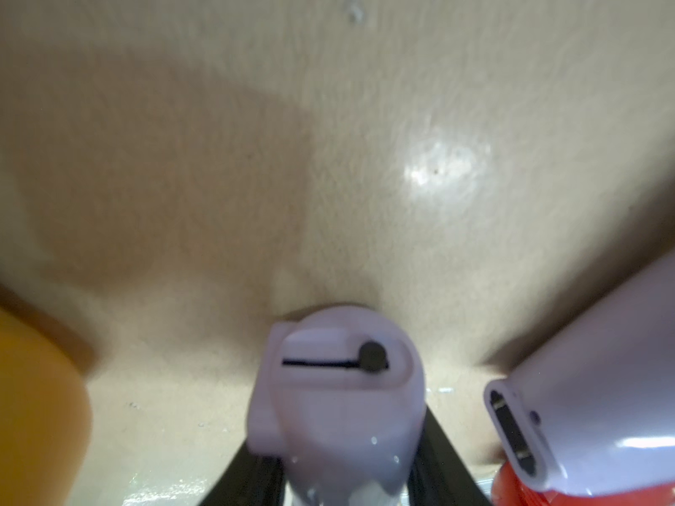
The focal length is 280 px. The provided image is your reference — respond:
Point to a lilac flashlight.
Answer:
[340, 394]

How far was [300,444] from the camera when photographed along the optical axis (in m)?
0.06

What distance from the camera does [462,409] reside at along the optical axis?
0.11 meters

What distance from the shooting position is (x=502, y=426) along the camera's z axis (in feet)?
0.28

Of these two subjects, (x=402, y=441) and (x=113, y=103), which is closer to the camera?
(x=113, y=103)

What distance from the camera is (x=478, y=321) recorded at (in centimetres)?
7.9

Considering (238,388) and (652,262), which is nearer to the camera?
(652,262)

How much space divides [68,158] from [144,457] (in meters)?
0.13

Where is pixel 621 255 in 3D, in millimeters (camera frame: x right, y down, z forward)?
(68, 1, 64)

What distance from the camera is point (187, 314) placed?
72 millimetres

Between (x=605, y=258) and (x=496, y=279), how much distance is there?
25mm

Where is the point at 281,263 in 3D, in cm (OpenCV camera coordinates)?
(-1.2, 0.2, 6.3)

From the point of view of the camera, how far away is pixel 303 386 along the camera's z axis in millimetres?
67

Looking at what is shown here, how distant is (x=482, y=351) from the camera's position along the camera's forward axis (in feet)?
0.29

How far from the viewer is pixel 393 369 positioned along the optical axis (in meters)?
0.07

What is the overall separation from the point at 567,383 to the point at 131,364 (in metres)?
0.12

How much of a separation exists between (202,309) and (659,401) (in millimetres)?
104

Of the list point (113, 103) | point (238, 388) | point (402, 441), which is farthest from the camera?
point (238, 388)
